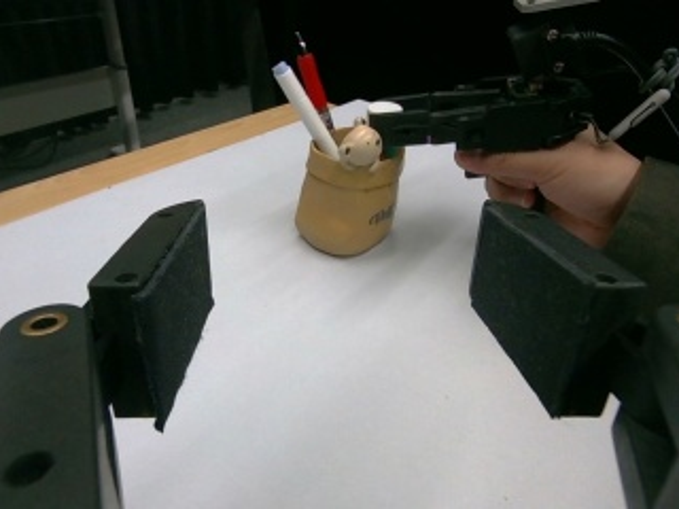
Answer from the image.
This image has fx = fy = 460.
### How far is the spot at (397,113) from me, looking through this camera, in cm?
32 cm

### Quick one: the spot at (578,266) or the spot at (206,397), which is farther out from the camera?
the spot at (206,397)

### How far does the spot at (607,215) sit from the spot at (578,266), in cm?
27 cm

### Quick one: depth of the spot at (245,327), in cm?
30 cm

### Estimate the distance that separates the spot at (397,113) and the spot at (323,482). In cm, please.
24 cm

### Guess how far the spot at (323,482) is from the lens. In cm, please.
22 cm

### How far is the spot at (206,397) from the spot at (49,266), in cm?
18 cm

### What is the distance between the camera and the spot at (607,215), in cm?
31 cm

